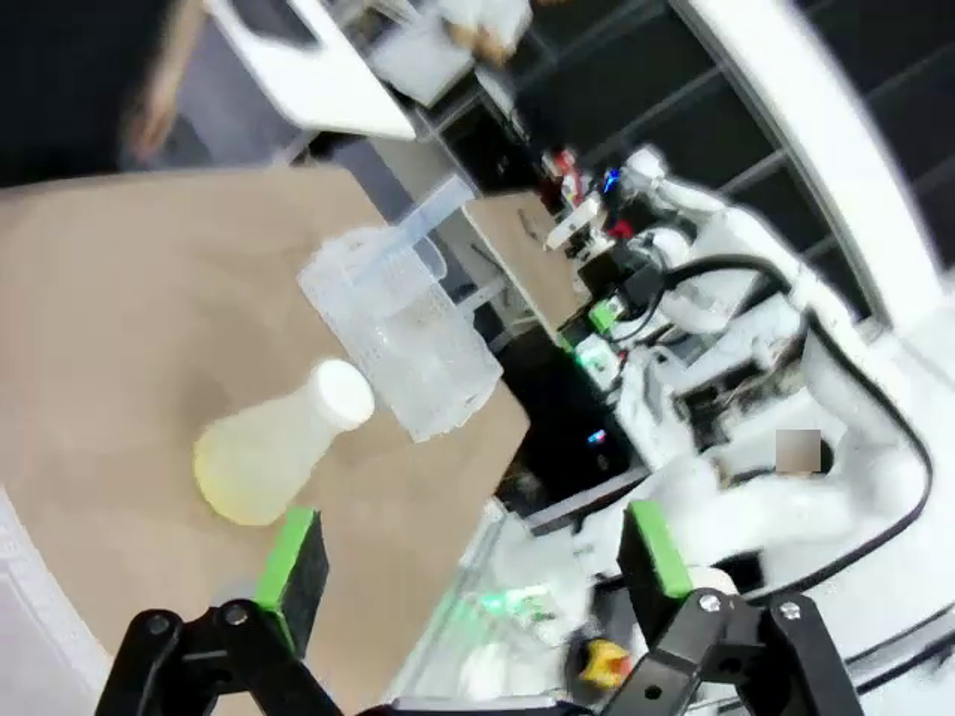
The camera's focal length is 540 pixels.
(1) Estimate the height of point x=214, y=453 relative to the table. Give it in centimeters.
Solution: around 3.4 centimetres
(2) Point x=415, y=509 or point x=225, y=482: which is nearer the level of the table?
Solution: point x=415, y=509
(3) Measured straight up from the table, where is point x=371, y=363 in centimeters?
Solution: around 2.0 centimetres
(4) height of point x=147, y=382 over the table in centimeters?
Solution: around 0.0 centimetres
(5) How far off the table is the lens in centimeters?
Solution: around 42.2 centimetres
